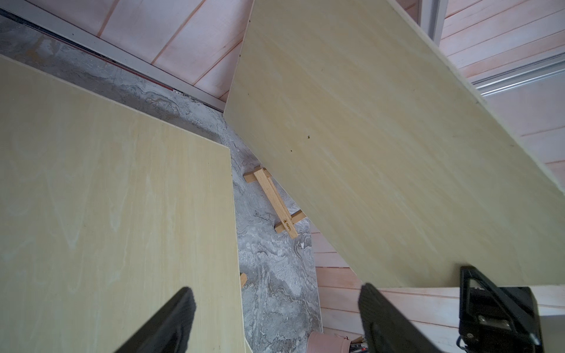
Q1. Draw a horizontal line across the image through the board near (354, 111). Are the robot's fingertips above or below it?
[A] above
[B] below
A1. [B] below

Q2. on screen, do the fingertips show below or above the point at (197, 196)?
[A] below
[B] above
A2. [A] below

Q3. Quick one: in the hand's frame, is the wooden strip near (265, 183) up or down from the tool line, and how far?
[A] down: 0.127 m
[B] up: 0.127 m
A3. [A] down: 0.127 m

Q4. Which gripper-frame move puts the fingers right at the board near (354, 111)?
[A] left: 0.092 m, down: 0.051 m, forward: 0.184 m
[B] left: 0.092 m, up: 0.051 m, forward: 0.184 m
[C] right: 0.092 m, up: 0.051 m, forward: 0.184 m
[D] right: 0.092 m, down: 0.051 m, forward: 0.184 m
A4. [C] right: 0.092 m, up: 0.051 m, forward: 0.184 m

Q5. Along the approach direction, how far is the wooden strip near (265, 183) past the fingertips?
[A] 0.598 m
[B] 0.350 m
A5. [B] 0.350 m

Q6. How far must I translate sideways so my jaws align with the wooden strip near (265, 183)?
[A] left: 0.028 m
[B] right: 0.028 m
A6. [A] left: 0.028 m

